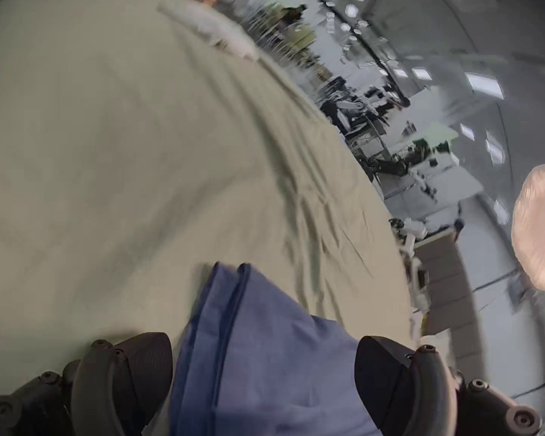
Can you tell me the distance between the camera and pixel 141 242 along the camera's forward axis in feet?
0.372

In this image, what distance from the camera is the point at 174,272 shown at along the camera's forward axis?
0.121m

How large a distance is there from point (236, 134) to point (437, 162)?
2943 millimetres

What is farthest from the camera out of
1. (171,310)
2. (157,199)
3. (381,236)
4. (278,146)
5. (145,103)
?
(381,236)

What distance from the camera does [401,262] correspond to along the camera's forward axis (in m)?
0.898

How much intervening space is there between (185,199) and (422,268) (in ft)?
3.925

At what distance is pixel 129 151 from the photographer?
0.433ft

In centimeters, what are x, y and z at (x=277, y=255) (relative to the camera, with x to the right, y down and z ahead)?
(0.5, 3.6, 20.3)

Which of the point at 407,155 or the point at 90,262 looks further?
the point at 407,155

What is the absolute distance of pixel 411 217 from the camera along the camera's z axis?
2788mm

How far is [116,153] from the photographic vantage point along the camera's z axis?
0.123 metres

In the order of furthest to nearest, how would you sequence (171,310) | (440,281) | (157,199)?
(440,281) → (157,199) → (171,310)

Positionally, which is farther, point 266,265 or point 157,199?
point 266,265

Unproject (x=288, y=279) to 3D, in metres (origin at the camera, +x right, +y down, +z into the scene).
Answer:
(0.016, 0.059, 0.201)

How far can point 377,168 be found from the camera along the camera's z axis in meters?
2.694

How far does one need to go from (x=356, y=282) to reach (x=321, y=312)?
0.479 ft

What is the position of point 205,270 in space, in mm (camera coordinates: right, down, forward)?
(-46, 35, 139)

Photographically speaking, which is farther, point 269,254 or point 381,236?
point 381,236

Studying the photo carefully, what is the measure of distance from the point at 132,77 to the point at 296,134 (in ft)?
1.068

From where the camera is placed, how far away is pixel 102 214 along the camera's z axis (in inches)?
3.98

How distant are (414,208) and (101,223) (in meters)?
3.597

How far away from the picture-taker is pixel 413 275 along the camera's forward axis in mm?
871

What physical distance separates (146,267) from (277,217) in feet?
0.484
